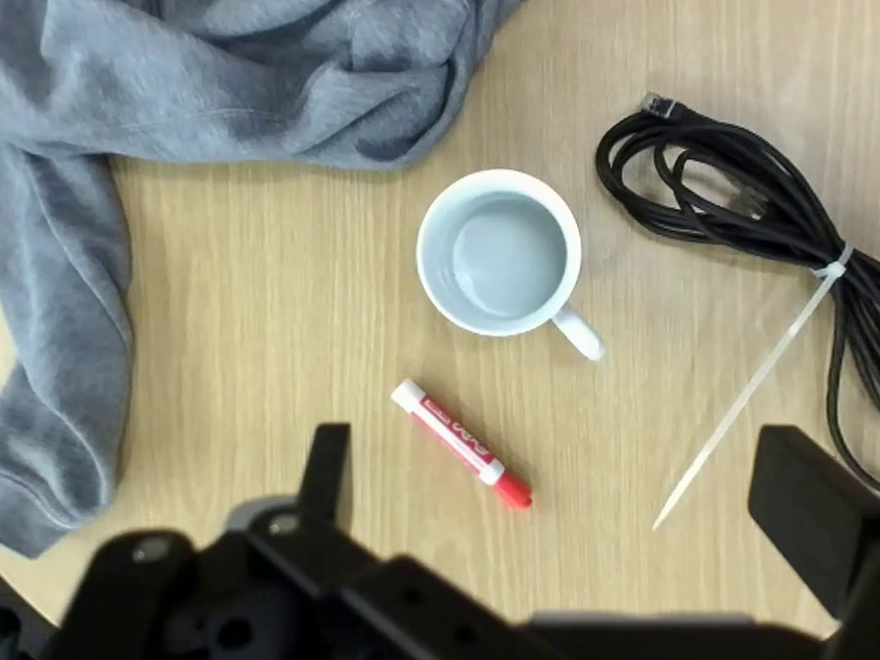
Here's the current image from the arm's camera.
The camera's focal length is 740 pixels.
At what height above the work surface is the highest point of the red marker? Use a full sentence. The top of the red marker is 2.0cm above the work surface.
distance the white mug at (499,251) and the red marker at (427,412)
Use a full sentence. A straight line from the white mug at (499,251) to the red marker at (427,412) would be 11.9cm long.
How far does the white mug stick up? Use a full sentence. The white mug rises 8.9cm from the work surface.
